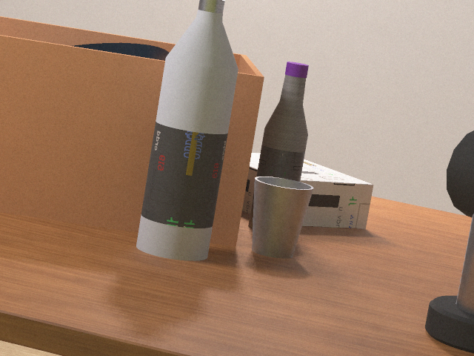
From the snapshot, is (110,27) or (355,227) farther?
(110,27)

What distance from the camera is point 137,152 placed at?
2.050 metres

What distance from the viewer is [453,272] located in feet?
7.050

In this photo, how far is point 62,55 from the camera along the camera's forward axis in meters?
2.023

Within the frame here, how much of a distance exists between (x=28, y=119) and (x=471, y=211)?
0.591m

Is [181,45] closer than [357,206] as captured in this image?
Yes

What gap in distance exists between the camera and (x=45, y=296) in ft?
5.459

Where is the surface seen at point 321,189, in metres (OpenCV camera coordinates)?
(0.119, 0.016, 2.306)

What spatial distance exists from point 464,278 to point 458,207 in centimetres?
7.9

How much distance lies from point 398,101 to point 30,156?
11.885 ft

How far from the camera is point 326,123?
5.586 m

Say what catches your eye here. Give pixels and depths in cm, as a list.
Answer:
- bottle (189, 140): 192.0 cm

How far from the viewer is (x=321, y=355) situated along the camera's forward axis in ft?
5.284

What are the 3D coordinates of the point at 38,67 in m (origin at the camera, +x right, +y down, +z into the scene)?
(-0.246, -0.137, 2.024)

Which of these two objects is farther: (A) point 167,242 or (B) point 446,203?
(B) point 446,203

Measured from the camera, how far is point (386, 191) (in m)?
5.611

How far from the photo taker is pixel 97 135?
204.3cm

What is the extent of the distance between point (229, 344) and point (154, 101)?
20.65 inches
